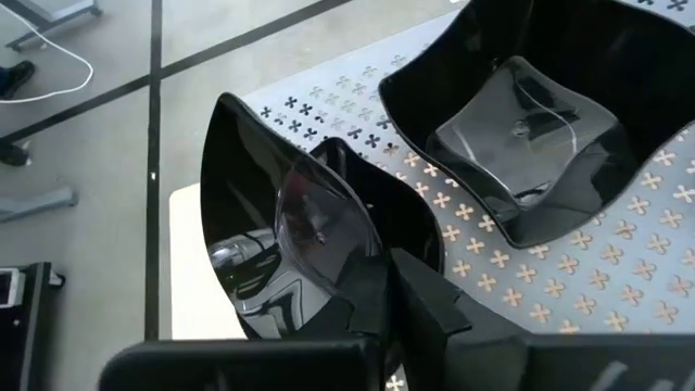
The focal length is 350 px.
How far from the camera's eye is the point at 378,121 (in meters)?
0.191

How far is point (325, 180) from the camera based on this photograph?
4.43 inches

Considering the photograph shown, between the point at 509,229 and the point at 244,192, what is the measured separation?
108mm

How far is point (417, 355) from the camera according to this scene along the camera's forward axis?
0.244ft

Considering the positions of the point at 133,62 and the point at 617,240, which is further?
the point at 133,62

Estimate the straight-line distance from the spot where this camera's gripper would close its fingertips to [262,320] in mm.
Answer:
51

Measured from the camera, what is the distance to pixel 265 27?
1573 mm

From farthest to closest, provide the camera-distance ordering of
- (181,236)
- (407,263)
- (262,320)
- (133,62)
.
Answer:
(133,62), (181,236), (262,320), (407,263)

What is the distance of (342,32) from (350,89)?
1382 millimetres

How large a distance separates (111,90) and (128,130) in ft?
1.200

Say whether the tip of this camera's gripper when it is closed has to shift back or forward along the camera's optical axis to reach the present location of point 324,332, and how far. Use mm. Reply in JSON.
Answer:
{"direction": "back", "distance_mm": 50}

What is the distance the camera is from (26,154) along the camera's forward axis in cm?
179.8

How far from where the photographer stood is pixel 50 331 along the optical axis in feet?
4.590

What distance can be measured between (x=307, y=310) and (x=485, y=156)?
0.106 metres

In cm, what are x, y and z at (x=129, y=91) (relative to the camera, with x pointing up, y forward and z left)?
(52.8, 171.9, 108.8)

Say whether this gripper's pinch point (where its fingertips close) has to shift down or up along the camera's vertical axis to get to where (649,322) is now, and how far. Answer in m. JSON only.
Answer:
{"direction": "down", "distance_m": 0.026}

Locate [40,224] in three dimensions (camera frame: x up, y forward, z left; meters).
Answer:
(-0.118, 1.607, 1.432)

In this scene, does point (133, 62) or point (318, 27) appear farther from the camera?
point (133, 62)

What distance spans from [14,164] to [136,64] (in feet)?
2.650

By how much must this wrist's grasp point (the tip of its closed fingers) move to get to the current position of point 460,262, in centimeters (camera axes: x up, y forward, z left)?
(-0.9, 4.7, -3.9)

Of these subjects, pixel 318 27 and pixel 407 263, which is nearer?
pixel 407 263

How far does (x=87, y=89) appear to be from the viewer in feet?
6.075

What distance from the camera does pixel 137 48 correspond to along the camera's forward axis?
72.14 inches

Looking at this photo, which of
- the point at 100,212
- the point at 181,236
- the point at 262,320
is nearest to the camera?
the point at 262,320

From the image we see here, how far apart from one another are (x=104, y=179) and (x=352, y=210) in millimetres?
1822

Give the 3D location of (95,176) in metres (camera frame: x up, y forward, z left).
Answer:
(0.102, 1.586, 1.163)

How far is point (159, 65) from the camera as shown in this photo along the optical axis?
1723 mm
